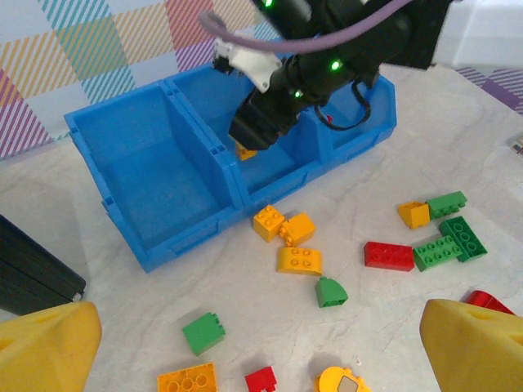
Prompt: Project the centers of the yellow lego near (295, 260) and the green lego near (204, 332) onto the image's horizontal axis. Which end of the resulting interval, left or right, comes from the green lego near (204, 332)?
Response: left

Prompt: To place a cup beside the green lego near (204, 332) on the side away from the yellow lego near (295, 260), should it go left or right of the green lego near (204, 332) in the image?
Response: left

